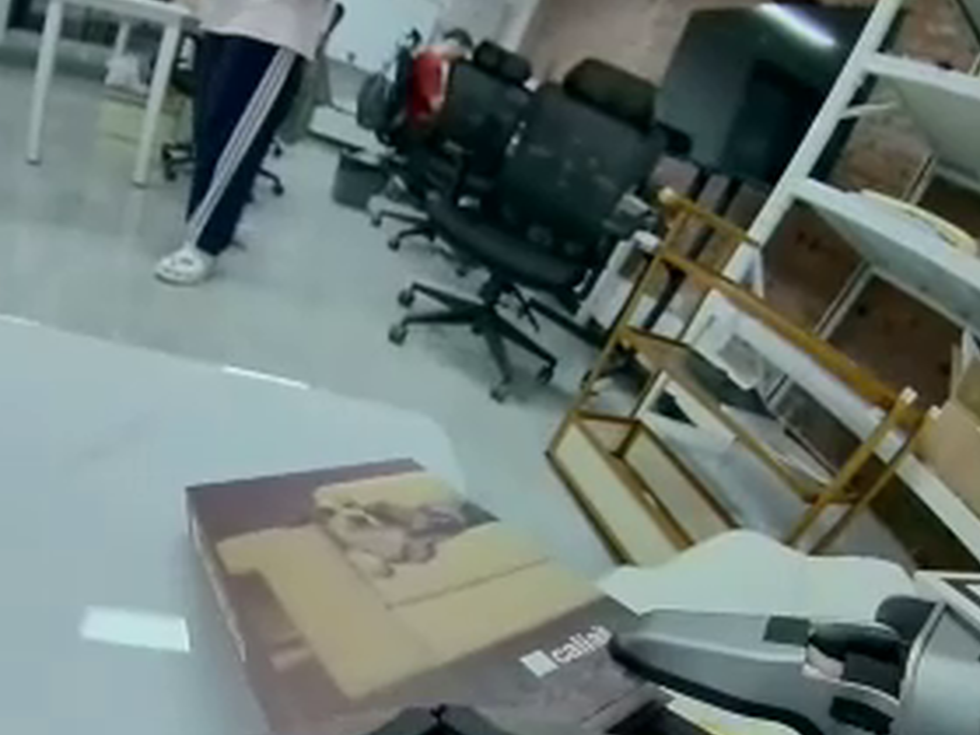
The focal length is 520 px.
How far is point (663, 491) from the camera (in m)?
1.478
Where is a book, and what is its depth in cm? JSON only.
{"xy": [376, 589], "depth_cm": 22.2}
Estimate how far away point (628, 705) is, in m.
0.178
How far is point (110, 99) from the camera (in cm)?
239.0
